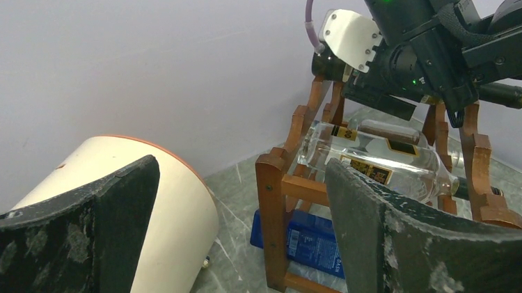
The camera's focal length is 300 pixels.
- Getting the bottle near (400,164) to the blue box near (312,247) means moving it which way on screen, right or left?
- left
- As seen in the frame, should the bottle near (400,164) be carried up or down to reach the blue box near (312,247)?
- down
